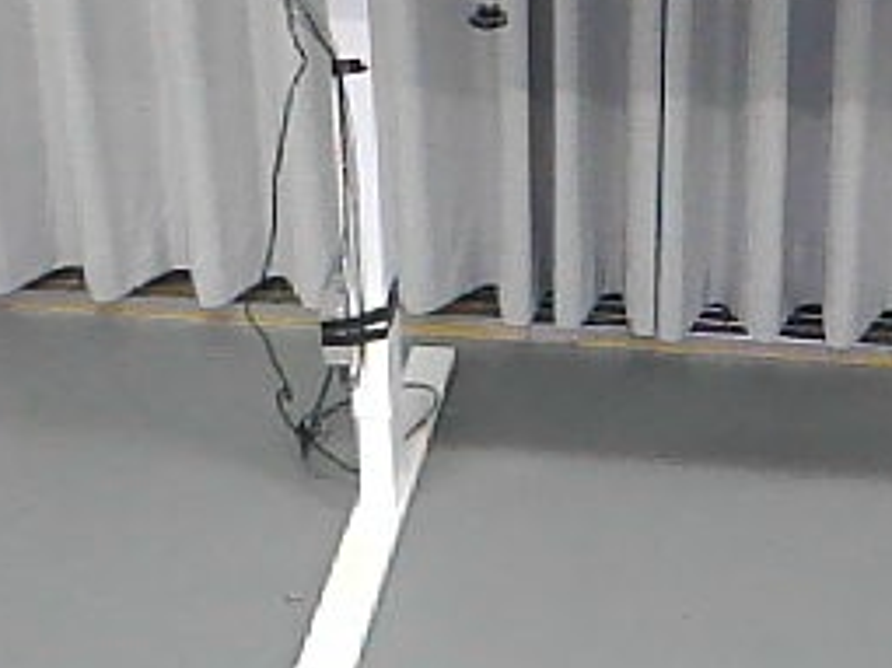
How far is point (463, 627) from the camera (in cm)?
194.6
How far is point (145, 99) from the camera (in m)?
2.443
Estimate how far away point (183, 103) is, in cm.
242.0
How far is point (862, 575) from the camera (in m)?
2.001
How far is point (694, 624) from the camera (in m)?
1.961
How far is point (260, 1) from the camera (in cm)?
236.3
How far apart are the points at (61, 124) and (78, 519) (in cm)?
60.9
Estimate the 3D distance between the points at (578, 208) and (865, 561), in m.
0.638
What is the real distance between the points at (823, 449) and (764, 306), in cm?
24.8
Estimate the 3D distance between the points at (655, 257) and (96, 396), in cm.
79.7
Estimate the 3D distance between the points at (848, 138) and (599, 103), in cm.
33.9
